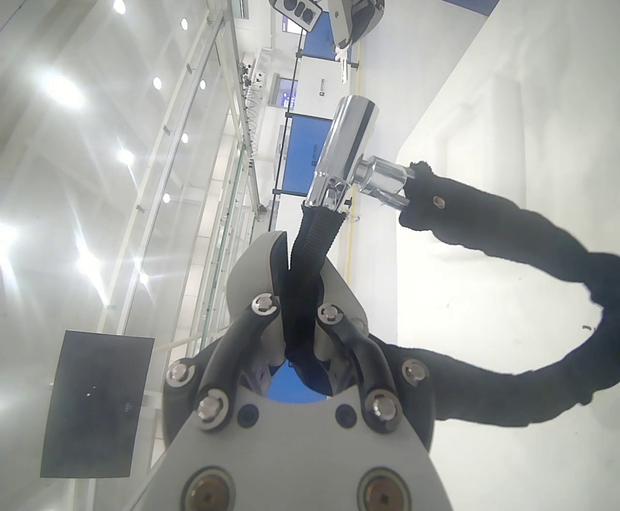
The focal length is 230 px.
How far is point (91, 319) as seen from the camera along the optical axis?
141.32 inches

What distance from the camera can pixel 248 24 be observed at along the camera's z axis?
527.5 centimetres

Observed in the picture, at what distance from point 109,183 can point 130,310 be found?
215.9 centimetres

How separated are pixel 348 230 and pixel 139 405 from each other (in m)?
3.523

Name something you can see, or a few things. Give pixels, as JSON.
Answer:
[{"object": "chrome cylinder", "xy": [346, 149]}]

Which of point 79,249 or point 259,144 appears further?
point 259,144

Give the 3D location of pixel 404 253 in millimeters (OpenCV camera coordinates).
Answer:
(259, -6, 576)

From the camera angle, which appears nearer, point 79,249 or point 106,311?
point 79,249

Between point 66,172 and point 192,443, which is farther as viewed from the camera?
point 66,172

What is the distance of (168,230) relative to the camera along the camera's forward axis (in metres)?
4.859

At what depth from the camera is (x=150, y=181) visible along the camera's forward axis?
424.8 cm

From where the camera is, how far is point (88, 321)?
139.19 inches

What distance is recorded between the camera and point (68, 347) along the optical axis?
7.772 feet

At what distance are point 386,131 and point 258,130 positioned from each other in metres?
4.744

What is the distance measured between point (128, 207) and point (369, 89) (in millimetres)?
4462

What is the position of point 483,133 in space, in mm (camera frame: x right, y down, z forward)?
(291, -195, 351)

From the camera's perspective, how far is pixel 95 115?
2.986 m

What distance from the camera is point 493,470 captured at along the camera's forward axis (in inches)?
10.27
